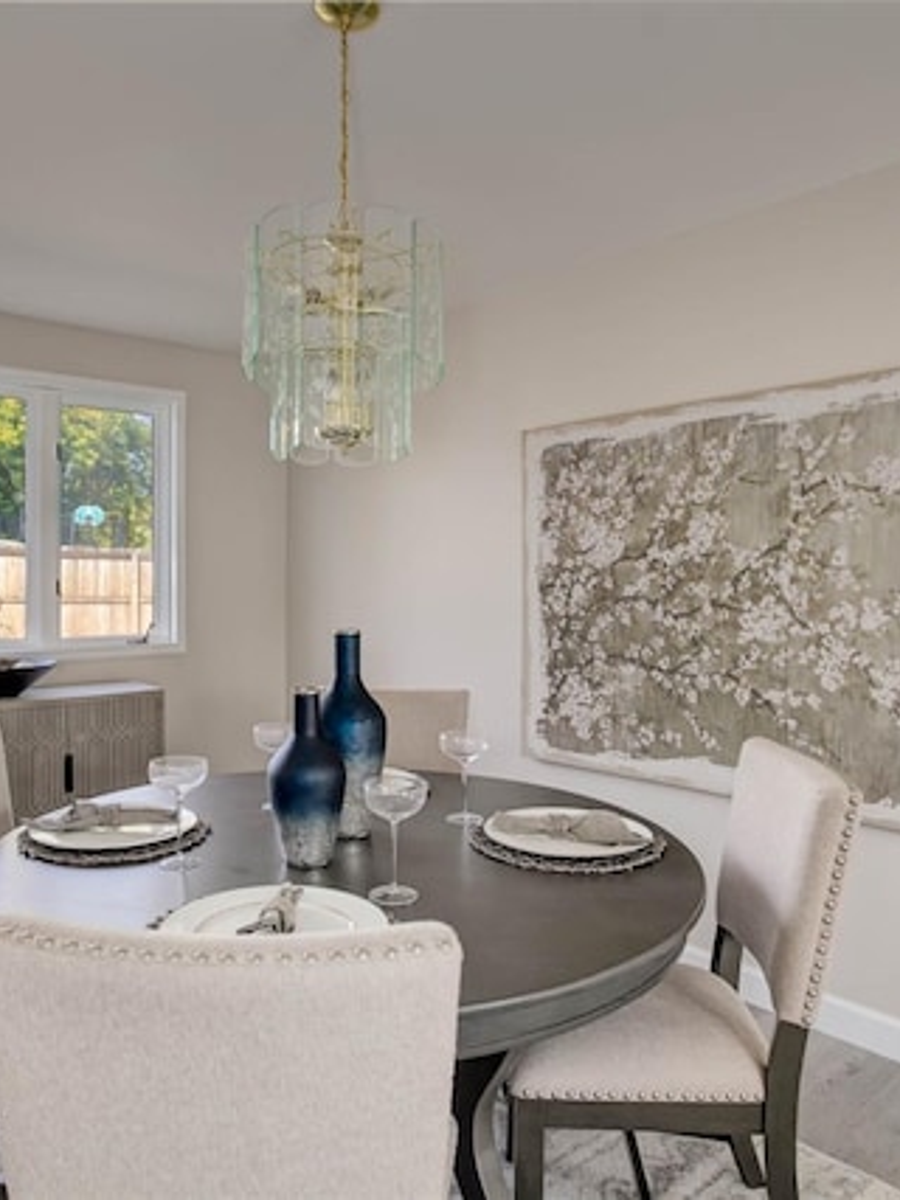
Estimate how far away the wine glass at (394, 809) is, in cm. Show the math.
Edge pixels: (389, 767), (389, 911)
True span ≈ 25.0 cm
Apparent span = 911 − 767 = 144 px
Focal length ≈ 870 px
Distance from the camera = focal length × true span ÷ apparent span = 870 × 25.0 ÷ 144 = 151.0 cm
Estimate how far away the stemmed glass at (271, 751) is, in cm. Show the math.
Edge pixels: (270, 721), (270, 810)
True span ≈ 20.9 cm
Apparent span = 810 − 721 = 89 px
Distance from the camera = focal length × true span ÷ apparent span = 870 × 20.9 ÷ 89 = 204.3 cm
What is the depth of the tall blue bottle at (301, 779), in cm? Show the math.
Edge pixels: (305, 688), (305, 870)
True span ≈ 33.3 cm
Apparent span = 870 − 688 = 182 px
Distance from the camera = focal length × true span ÷ apparent span = 870 × 33.3 ÷ 182 = 159.2 cm
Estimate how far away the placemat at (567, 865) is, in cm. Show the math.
Edge pixels: (471, 847), (664, 855)
True span ≈ 36.3 cm
Apparent span = √((664 − 471)² + (855 − 847)²) = 193 px
Distance from the camera = focal length × true span ÷ apparent span = 870 × 36.3 ÷ 193 = 163.6 cm
